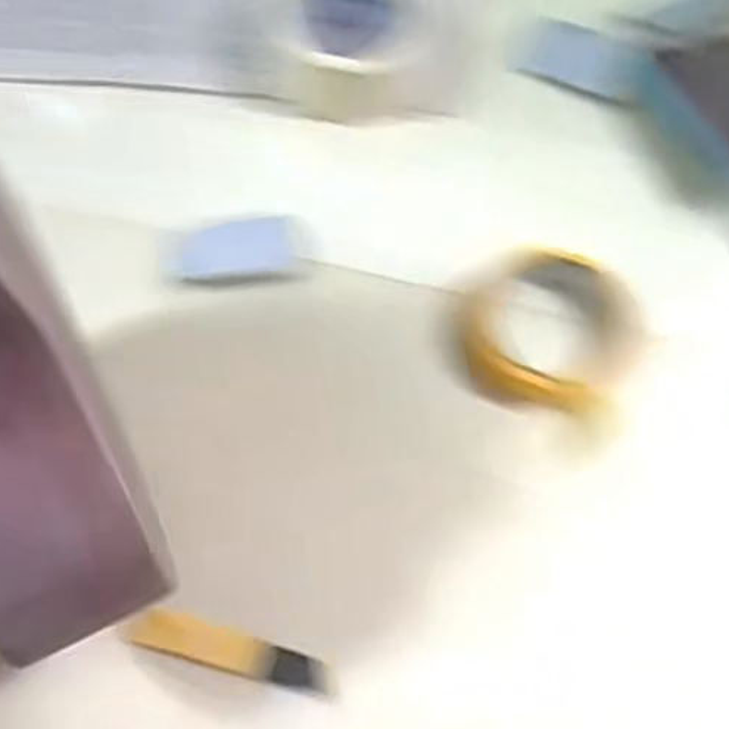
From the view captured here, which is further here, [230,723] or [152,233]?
[152,233]

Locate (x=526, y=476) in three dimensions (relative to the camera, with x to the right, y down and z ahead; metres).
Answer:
(0.090, 0.062, 0.544)

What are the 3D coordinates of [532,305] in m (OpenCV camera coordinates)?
(0.103, -0.036, 0.597)

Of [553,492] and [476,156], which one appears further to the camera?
[476,156]

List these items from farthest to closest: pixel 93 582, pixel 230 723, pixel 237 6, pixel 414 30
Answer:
pixel 237 6
pixel 414 30
pixel 230 723
pixel 93 582

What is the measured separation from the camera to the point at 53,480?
0.355 meters

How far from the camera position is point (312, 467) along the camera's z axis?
547 mm

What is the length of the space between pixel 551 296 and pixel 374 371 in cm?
11.9

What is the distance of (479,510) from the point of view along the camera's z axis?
53.8 centimetres

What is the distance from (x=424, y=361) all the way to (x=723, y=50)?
30.2 centimetres

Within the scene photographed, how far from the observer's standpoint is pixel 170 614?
1.653 ft

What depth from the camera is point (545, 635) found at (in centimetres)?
51.7

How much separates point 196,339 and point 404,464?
14.2cm

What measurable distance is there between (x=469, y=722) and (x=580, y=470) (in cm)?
14.7

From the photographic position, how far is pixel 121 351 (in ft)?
1.844

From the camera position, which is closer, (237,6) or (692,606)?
(692,606)

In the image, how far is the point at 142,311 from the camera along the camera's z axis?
576 millimetres

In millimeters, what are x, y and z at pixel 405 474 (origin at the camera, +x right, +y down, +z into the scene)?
(23, 61, 545)

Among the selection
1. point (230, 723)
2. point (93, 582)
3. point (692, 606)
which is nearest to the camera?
point (93, 582)

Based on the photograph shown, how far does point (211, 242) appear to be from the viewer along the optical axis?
23.36 inches

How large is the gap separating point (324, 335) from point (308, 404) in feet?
0.146

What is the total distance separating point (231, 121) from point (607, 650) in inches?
16.74

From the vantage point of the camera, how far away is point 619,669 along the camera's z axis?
20.37 inches
